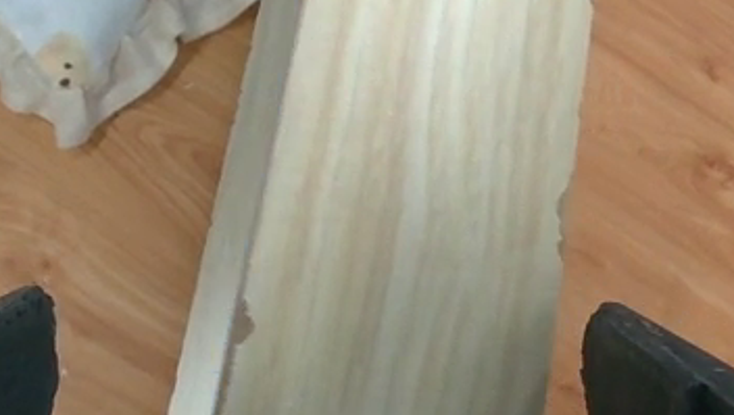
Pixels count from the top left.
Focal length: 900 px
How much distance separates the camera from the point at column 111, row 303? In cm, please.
Roughly 48.5 centimeters.
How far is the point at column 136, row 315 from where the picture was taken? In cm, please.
Roughly 48.7 centimeters.
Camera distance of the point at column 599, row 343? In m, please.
Roughly 0.137 meters.
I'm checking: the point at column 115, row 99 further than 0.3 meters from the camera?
Yep.
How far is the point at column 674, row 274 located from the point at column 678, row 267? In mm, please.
Roughly 5 millimeters.
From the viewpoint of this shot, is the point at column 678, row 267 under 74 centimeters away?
Yep.
